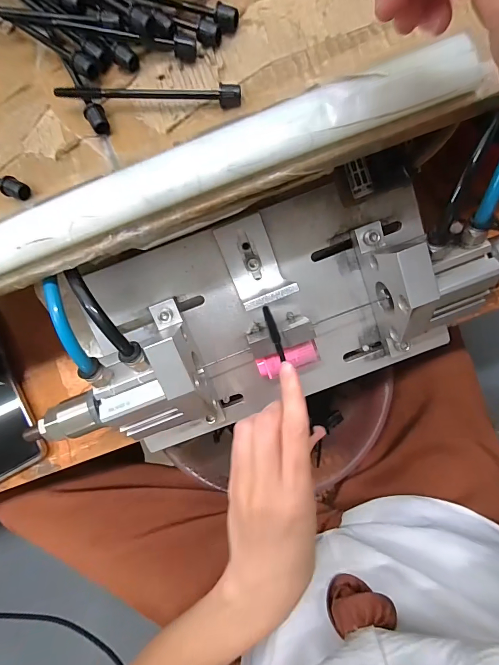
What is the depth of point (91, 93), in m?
0.183
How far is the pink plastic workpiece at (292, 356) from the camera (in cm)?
26.8
